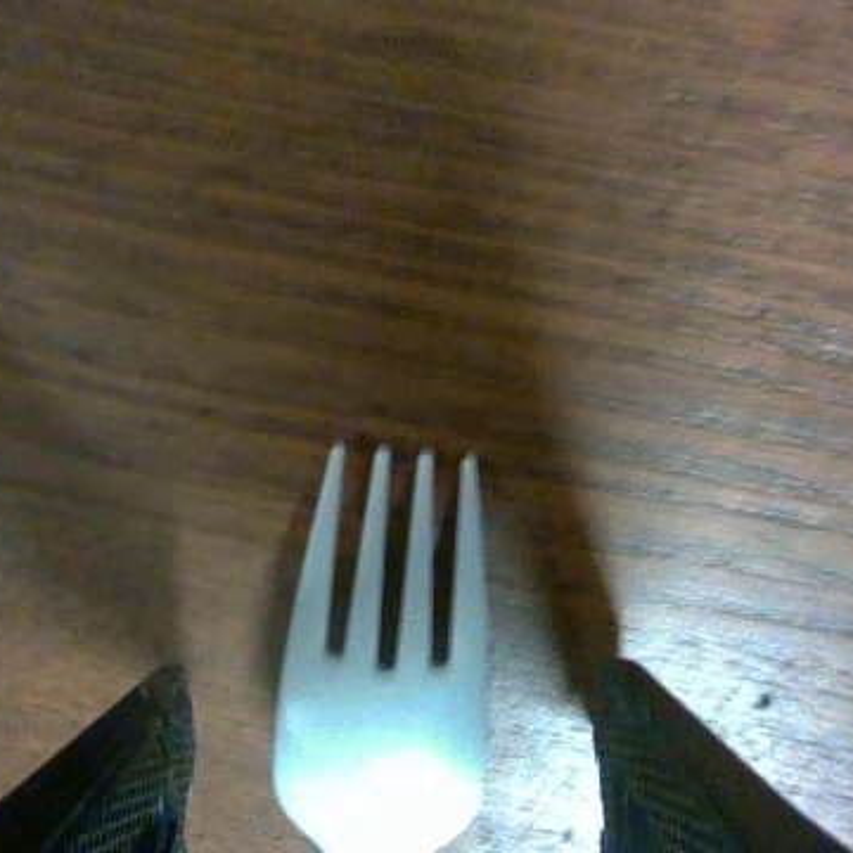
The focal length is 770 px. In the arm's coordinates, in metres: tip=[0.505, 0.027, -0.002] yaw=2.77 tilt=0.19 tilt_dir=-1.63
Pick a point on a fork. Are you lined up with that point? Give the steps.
Fork: at (377, 773)
Spot straight below the gripper: (372, 706)
Offset right in the image: about 0.001 m
Offset up in the image: about -0.007 m
Image right, in the arm's axes = (cos(yaw), sin(yaw)) = (cos(2.77), sin(2.77)) = (-0.932, 0.363)
Image up, in the arm's axes = (-sin(yaw), cos(yaw)) = (-0.363, -0.932)
Move = offset right * image right + offset up * image up = 0.001 * (-0.932, 0.363) + (-0.007) * (-0.363, -0.932) = (0.002, 0.007) m
New position = tip + move = (0.505, 0.027) + (0.002, 0.007) = (0.507, 0.034) m
Distance to move = sqrt(0.002^2 + 0.007^2) = 0.007 m
Lined up (within 0.02 m)? 0.007 < 0.02, so yes
